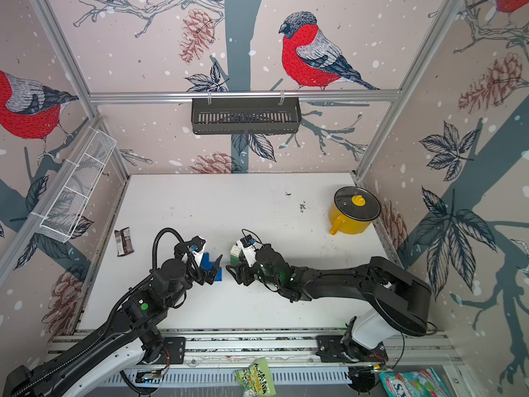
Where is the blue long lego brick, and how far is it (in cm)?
(219, 277), 87.0 cm
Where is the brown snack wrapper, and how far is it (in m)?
(124, 245), 0.968 m
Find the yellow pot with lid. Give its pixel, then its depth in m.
(353, 209), 0.946 m
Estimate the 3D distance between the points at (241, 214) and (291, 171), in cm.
38.5
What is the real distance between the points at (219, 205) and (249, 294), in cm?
40.8
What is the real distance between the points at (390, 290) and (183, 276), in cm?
44.3
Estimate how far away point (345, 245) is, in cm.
98.9
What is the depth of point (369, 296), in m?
0.453
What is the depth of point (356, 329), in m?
0.629
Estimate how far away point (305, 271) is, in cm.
65.0
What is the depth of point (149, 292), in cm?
60.4
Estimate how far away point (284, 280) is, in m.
0.675
